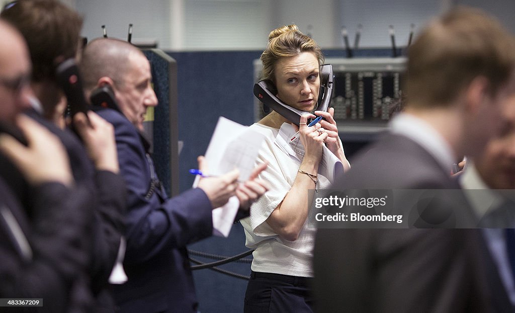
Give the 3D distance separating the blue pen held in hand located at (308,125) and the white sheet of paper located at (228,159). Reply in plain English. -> Just about 0.40 m.
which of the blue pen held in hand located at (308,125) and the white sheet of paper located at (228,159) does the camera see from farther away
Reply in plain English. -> The blue pen held in hand is further.
